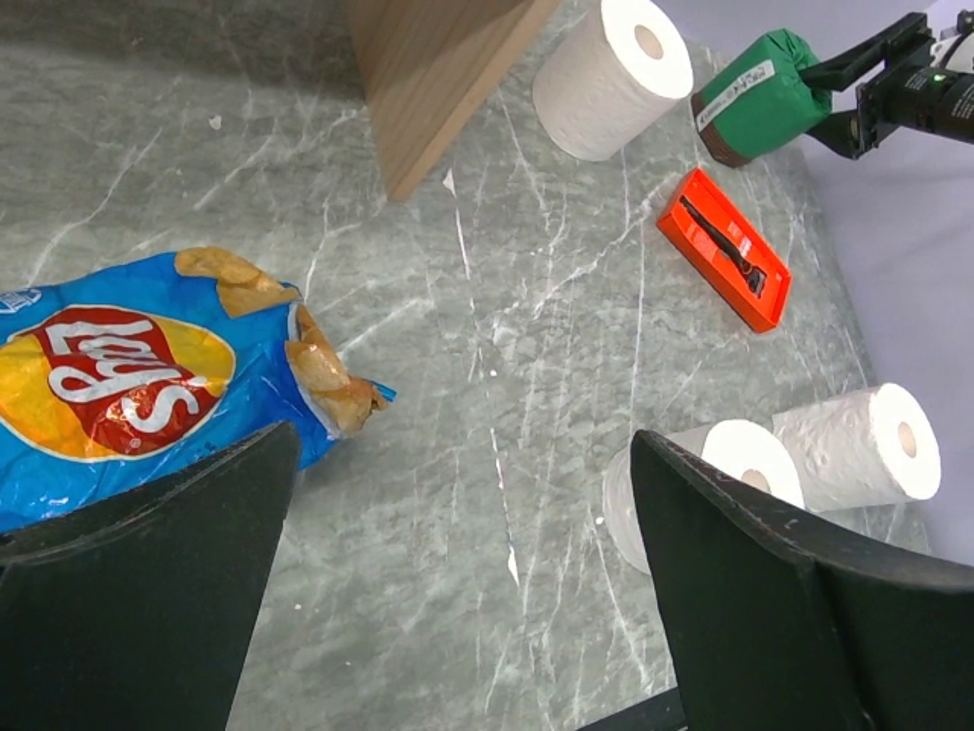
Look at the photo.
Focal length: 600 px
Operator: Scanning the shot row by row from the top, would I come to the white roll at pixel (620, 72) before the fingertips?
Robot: yes
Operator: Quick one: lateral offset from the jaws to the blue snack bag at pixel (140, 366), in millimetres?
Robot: left 146
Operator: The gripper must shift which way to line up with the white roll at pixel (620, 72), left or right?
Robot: right
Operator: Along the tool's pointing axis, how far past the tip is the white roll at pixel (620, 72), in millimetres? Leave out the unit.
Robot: 423
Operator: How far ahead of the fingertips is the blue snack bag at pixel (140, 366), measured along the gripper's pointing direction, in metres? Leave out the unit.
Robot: 0.082
